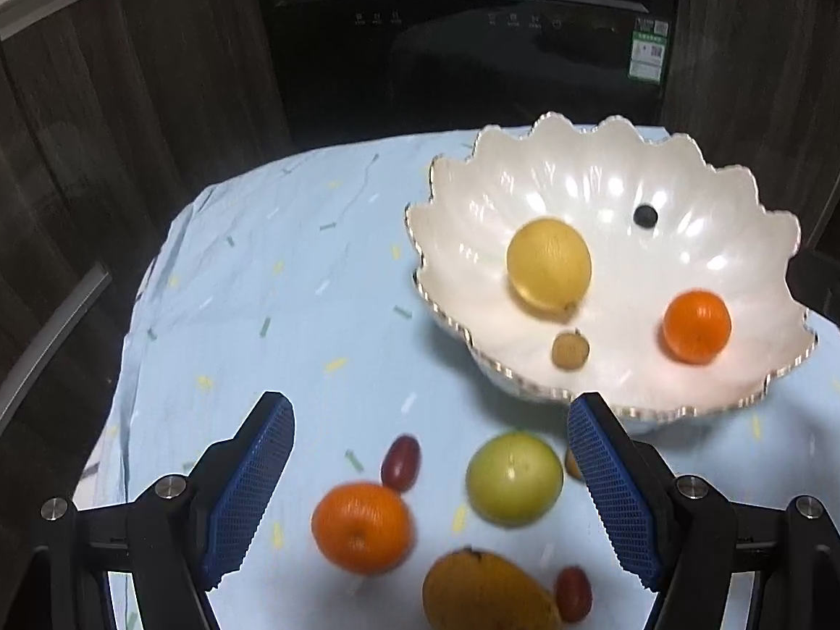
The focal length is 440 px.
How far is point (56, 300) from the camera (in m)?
0.391
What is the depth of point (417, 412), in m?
0.250
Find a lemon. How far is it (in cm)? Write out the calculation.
Pixel: (547, 264)
Opposite edges: (522, 306), (574, 229)
Size in the image = √((574 - 522)² + (306 - 229)²) = 93 px
Physical size ≈ 5.8 cm
Distance from the camera = focal length · physical size / size in the image = 440 · 5.8 / 93 = 27.4 cm
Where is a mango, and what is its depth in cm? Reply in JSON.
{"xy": [492, 615], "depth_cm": 14.2}
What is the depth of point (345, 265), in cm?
33.7
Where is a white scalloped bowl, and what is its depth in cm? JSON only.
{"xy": [479, 194], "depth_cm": 32.8}
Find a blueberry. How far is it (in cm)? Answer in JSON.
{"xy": [645, 217], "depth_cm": 33.2}
